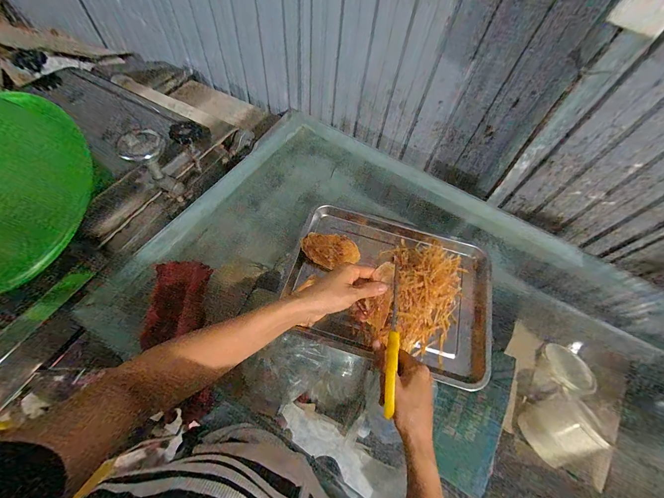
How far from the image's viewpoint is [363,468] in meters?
1.08

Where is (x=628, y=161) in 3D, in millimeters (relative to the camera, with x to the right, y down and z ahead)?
(672, -199, 633)

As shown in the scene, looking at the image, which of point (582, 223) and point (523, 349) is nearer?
point (582, 223)

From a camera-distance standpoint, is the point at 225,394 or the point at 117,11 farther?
the point at 117,11

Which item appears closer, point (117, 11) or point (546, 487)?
point (546, 487)

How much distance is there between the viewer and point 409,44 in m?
0.67

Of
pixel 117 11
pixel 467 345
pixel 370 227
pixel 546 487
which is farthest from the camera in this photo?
pixel 117 11

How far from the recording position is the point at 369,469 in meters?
1.08

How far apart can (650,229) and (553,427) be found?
2.087 ft

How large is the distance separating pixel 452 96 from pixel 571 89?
260mm

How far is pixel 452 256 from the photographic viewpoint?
58.1cm

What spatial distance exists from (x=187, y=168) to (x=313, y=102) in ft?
1.59

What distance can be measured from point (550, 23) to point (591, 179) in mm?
383

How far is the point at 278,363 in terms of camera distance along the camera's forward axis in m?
0.92

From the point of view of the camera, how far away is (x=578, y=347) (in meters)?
1.07

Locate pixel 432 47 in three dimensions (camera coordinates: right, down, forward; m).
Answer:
(0.235, -0.471, 0.656)

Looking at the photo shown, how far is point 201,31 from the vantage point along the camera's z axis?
96.2 cm

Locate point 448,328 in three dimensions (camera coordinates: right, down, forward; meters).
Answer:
(0.214, 0.146, 0.517)

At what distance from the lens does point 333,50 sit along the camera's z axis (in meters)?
0.77

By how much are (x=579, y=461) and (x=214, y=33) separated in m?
1.77

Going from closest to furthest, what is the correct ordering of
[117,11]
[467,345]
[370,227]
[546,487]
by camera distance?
[467,345] → [370,227] → [546,487] → [117,11]

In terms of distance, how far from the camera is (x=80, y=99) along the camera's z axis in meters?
0.73

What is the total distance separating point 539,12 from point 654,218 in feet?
1.90
